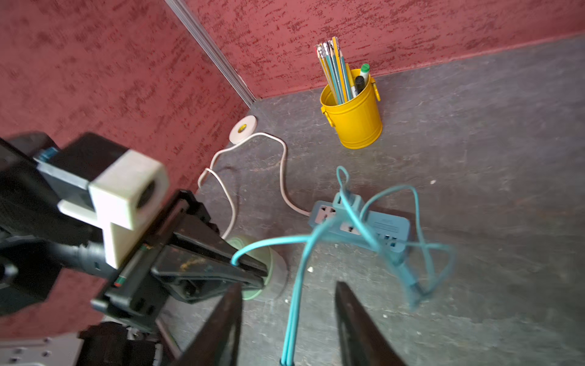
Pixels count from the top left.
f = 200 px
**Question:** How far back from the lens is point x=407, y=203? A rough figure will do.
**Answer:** approximately 332 millimetres

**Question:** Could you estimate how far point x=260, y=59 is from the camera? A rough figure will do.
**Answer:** approximately 699 millimetres

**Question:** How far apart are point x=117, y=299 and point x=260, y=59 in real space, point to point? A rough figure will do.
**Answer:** approximately 724 millimetres

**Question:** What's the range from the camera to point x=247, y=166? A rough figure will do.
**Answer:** approximately 629 millimetres

